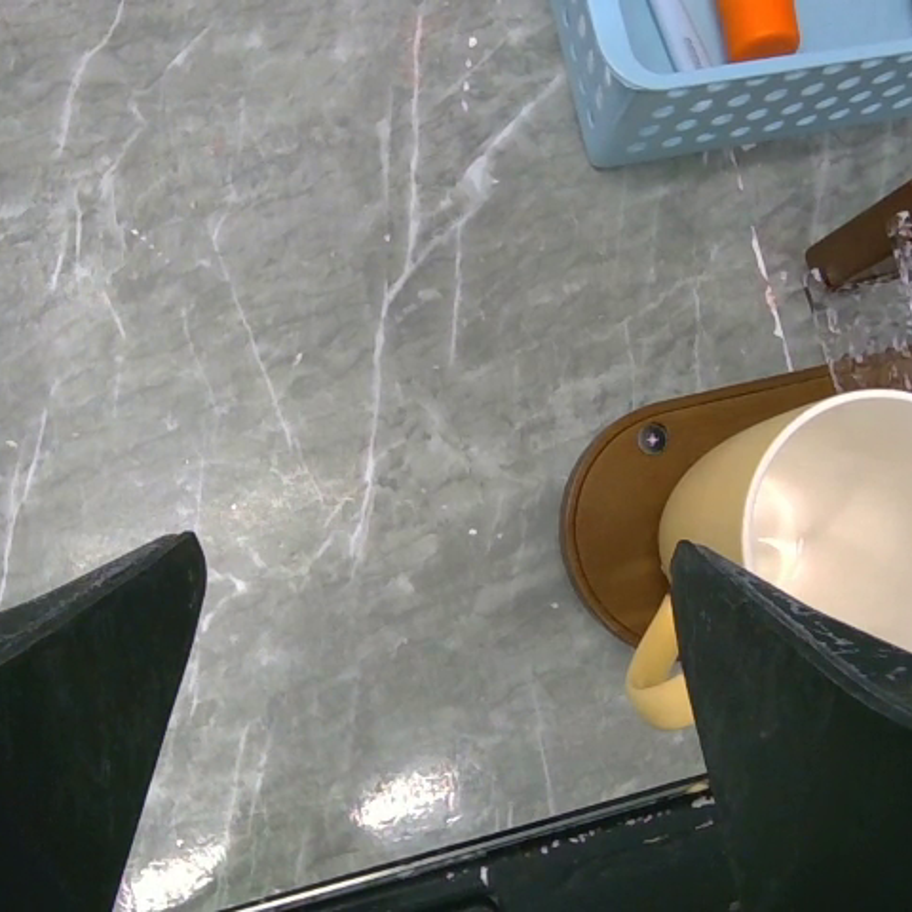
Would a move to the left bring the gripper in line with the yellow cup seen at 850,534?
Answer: Nope.
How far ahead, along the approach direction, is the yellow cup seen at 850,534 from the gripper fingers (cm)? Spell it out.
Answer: Eight centimetres.
